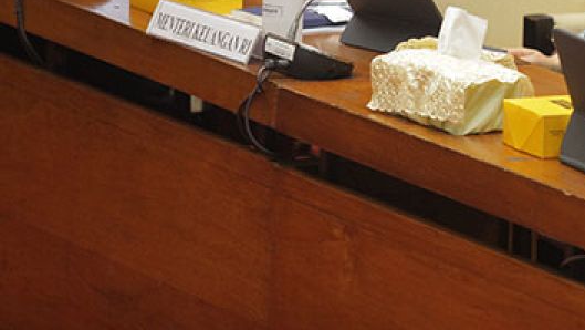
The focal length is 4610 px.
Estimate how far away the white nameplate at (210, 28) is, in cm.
739.5
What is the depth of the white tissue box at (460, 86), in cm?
669.9
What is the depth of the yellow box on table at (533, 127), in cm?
648.8
